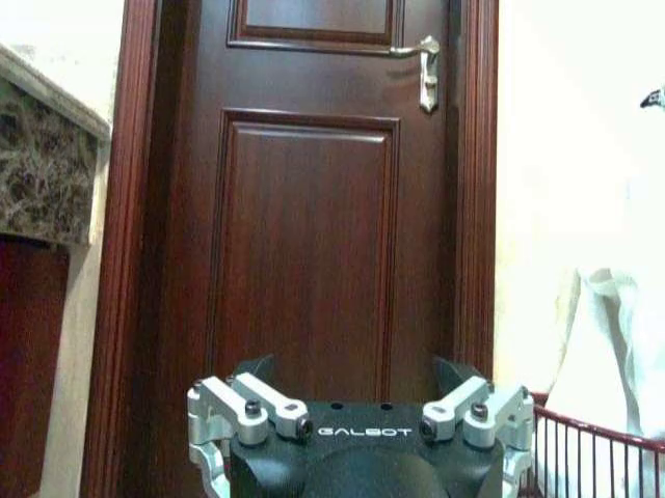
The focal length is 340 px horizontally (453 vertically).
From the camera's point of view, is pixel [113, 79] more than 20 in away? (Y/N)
Y.
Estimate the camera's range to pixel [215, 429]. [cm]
Around 15.8 cm.
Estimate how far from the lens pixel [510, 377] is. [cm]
Around 69.2 cm.
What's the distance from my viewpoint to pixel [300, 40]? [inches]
Around 34.1 in.
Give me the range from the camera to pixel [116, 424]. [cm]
Around 69.4 cm.
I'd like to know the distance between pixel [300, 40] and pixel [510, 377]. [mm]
Around 770 mm.
